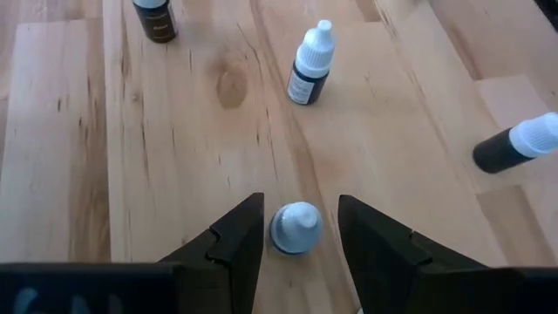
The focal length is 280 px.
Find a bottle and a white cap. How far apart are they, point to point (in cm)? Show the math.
Bottle: pixel (315, 52), depth ≈ 12.5 cm
White cap: pixel (534, 135), depth ≈ 12.8 cm
Difference across the image ≈ 10.7 cm
Depth difference = 12.8 − 12.5 = 0.3 cm
Straight-line distance = √(difference across the image² + depth difference²) = √(10.7² + 0.3²) = 10.7 cm
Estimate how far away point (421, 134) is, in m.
0.161
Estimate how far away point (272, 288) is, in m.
0.122
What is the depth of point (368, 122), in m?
0.160
